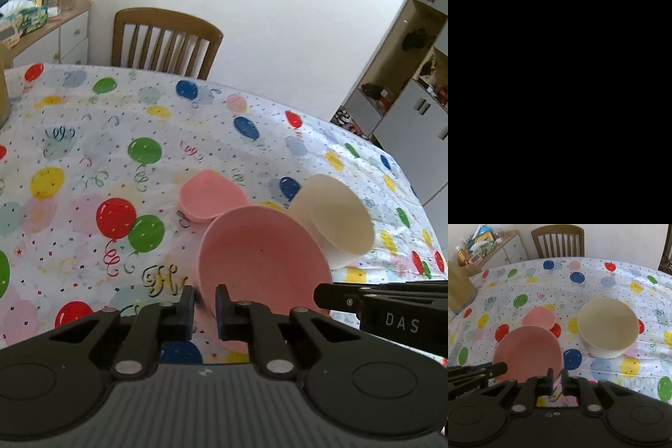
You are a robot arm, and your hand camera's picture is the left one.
Query: Estimate the real-world distance between the point at x=289, y=431 and the large pink bowl @ x=263, y=262. In centimeters, please. Leave out the unit.
Result: 17.3
Query: What's the length of the vector from the point at x=252, y=263 to the cream bowl @ x=335, y=217? In centimeters, please. Leave out the unit.
Result: 16.2
Query: Is the cream bowl @ x=335, y=217 at less than 70 cm from the camera? Return a boolean.
Result: True
